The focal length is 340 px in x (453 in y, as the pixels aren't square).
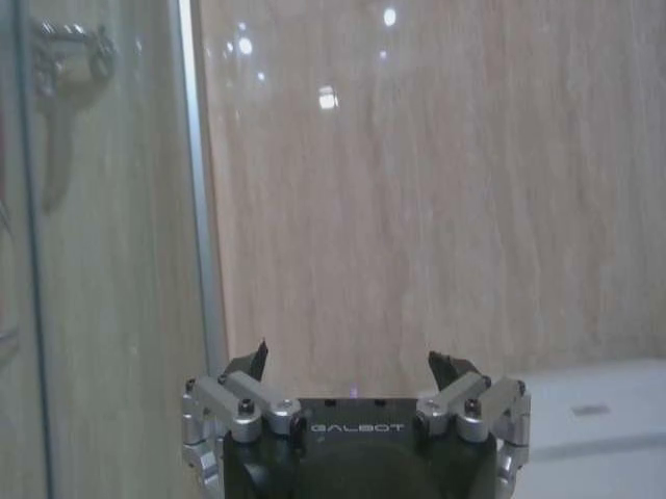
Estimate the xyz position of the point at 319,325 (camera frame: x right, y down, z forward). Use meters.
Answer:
(-0.031, 0.097, 0.632)

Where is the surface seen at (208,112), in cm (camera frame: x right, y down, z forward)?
(-25.4, -21.6, 66.6)

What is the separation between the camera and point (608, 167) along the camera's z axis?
61.2cm

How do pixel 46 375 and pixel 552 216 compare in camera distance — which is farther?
pixel 552 216

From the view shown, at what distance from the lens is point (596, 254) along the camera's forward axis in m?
0.60

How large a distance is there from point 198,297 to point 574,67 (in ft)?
2.52

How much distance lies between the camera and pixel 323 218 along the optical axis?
646 mm

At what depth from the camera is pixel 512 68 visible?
641 millimetres

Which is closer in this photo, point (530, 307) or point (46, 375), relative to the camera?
point (46, 375)

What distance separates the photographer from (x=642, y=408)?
0.38 m

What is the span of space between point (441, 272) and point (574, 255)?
0.24 metres

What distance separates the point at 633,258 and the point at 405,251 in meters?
0.41

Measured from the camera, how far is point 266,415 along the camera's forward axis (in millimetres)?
121

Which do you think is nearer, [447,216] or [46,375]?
[46,375]

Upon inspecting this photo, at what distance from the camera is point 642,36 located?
623 mm

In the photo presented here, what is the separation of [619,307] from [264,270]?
64.6 centimetres

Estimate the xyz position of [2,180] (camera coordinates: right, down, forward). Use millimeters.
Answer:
(-290, -51, 292)

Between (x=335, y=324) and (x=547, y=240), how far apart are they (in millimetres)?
407

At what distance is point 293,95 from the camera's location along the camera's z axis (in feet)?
2.19

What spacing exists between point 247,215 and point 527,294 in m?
0.54

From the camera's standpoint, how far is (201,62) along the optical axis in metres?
0.66
